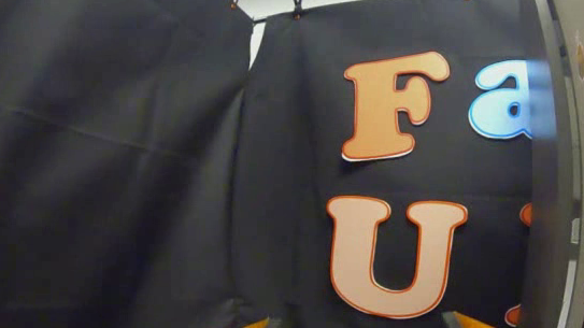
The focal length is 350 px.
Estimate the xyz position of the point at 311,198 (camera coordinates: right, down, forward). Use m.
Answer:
(0.048, 0.100, 0.873)

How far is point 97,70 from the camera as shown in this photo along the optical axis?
1.841ft

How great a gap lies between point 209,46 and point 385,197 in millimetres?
642

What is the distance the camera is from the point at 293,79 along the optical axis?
0.969 m

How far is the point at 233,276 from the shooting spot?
0.853 meters

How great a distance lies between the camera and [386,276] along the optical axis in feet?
2.417

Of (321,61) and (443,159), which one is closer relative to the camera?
(443,159)

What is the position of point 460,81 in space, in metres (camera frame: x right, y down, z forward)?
(0.396, -0.230, 0.729)

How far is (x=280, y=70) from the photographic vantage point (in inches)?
38.58

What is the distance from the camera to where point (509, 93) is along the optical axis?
66.0 centimetres

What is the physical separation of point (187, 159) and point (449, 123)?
2.023 ft

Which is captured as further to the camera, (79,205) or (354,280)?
(354,280)

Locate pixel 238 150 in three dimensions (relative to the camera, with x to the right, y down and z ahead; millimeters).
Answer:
(-147, -43, 927)

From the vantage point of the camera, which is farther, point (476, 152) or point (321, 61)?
point (321, 61)

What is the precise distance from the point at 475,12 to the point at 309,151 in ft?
2.085

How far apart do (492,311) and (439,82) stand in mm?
628

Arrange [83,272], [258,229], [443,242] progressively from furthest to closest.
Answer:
[258,229]
[443,242]
[83,272]

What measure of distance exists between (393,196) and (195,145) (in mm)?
492

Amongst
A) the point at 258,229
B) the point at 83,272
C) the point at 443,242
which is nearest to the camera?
the point at 83,272

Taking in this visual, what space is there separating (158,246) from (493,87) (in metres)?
0.856

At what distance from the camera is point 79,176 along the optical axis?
53.1 cm

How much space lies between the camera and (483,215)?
2.126 feet

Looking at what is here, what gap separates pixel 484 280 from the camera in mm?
623
